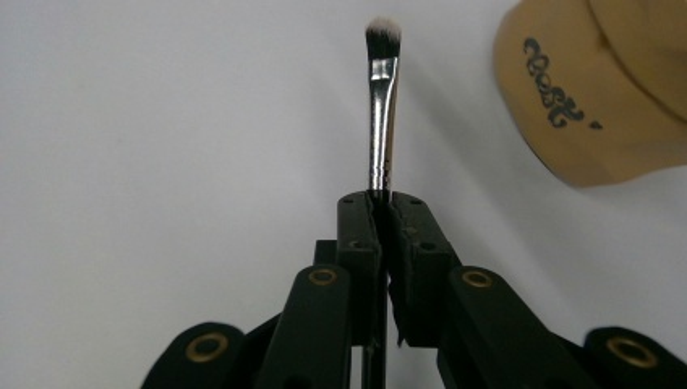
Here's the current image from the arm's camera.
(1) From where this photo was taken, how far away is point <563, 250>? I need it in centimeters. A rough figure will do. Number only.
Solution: 13
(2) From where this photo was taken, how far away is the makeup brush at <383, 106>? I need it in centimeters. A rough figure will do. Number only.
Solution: 9
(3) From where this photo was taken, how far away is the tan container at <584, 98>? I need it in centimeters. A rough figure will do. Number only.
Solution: 10
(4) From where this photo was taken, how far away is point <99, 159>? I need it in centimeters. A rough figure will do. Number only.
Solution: 16
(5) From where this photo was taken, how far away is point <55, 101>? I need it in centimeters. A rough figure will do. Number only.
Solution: 16
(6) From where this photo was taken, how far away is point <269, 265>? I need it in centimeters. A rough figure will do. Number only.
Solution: 14
